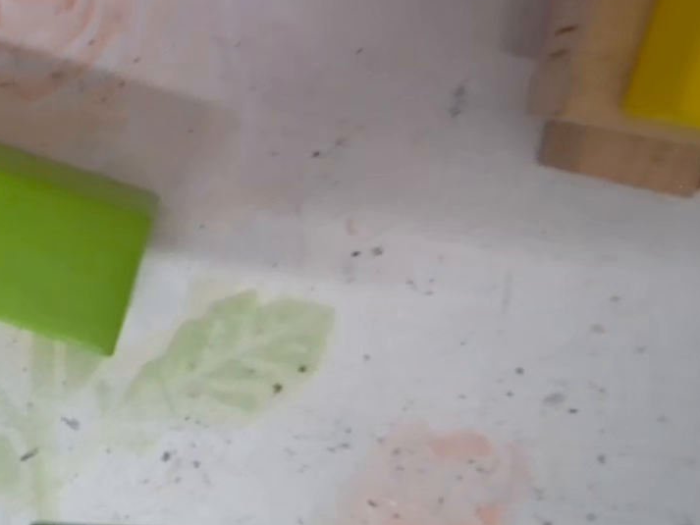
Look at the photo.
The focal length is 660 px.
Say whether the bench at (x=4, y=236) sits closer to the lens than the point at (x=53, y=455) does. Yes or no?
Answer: Yes
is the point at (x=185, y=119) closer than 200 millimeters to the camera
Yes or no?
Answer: Yes
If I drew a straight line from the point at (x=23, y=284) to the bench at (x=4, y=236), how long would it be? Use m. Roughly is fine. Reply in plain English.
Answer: In the real scene, the point at (x=23, y=284) and the bench at (x=4, y=236) are separated by 0.01 meters, point to point.
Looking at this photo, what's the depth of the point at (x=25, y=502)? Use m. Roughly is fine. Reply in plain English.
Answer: The point at (x=25, y=502) sits 0.16 meters from the camera.
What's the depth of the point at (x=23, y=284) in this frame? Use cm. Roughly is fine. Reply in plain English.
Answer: The camera sees the point at (x=23, y=284) at a depth of 12 centimeters.
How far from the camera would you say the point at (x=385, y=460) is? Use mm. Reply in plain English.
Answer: In camera coordinates, the point at (x=385, y=460) has a depth of 178 millimeters.
